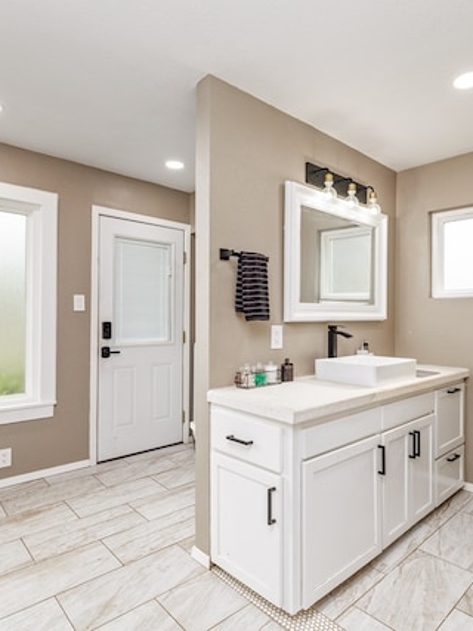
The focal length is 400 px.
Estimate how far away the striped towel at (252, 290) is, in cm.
202.1
